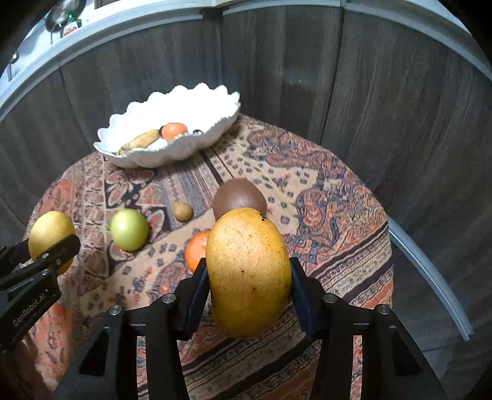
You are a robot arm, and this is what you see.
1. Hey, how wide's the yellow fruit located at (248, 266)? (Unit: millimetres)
44 mm
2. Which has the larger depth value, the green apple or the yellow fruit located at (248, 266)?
the green apple
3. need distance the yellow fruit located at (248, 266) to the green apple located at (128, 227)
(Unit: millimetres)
154 mm
